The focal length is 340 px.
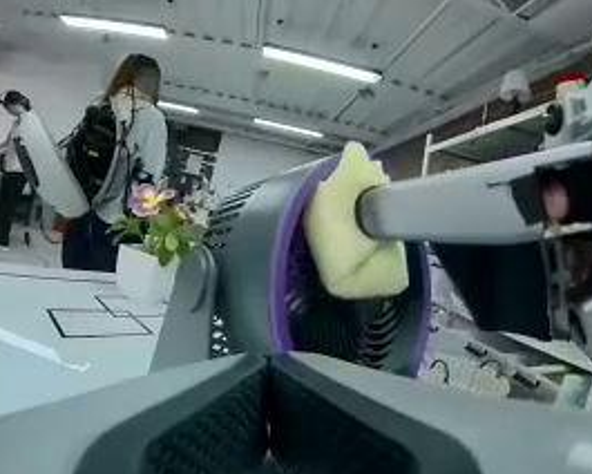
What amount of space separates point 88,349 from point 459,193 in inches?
11.99

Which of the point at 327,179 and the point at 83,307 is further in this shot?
the point at 83,307

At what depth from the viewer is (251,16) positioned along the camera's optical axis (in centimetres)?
295.7

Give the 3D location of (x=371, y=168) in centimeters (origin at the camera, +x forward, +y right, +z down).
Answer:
(16.3, 3.8, -3.3)

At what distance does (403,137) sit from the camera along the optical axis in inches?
184.21

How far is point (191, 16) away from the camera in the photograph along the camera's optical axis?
3.068 m

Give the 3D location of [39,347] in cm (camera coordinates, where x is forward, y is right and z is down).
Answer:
(23.6, -21.0, 10.0)

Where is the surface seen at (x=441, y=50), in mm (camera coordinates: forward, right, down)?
(2972, 1513, -1838)

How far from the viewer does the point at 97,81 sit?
381.4 centimetres

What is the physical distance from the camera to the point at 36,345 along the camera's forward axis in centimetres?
23.8

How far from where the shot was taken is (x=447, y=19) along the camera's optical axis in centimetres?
245.3

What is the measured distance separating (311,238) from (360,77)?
343.1 centimetres

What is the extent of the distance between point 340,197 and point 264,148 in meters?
4.931

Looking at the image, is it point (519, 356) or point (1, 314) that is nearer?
point (1, 314)

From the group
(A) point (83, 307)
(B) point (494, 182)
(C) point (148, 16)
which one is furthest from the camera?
(C) point (148, 16)

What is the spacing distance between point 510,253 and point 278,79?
470.2cm

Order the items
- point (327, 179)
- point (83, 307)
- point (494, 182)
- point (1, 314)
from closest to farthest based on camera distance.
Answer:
point (494, 182)
point (327, 179)
point (1, 314)
point (83, 307)

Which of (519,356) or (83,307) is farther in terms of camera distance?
(519,356)

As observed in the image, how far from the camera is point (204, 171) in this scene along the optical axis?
4.689 meters

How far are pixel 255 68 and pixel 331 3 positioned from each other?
178.4cm

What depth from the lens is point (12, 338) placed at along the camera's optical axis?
0.755 feet

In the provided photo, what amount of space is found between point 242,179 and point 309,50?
2.151 metres

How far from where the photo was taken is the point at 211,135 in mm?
4639
